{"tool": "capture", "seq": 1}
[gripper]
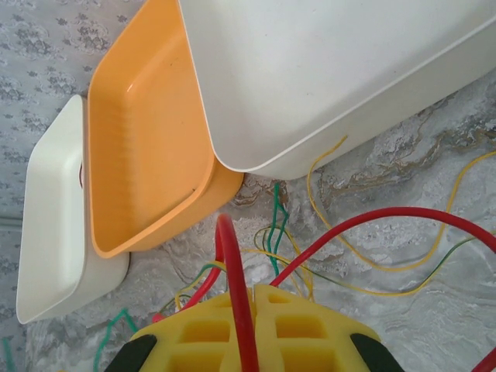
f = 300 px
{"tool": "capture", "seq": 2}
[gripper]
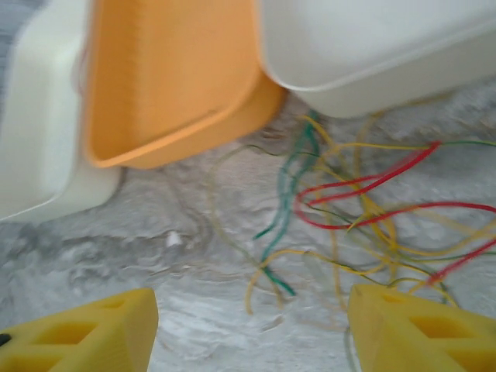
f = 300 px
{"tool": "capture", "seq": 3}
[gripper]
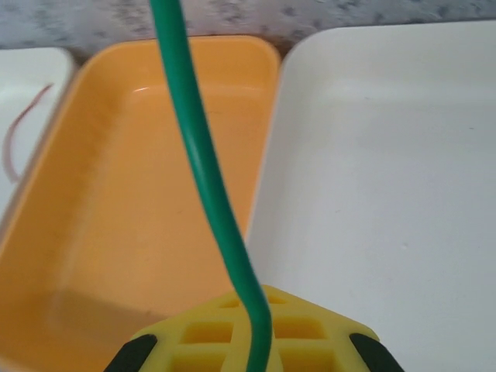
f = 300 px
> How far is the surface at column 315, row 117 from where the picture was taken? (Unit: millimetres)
331 millimeters.
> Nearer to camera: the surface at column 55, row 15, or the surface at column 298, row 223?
The surface at column 298, row 223.
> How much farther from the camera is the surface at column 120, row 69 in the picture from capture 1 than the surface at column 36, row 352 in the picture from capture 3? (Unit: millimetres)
252 millimeters.
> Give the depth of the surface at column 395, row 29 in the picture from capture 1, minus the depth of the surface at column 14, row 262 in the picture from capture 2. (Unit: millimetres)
-286 millimeters.
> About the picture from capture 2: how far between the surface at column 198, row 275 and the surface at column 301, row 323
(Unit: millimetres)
120 millimeters.
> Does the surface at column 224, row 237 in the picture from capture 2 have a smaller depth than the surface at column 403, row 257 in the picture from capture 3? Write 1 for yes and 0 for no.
0
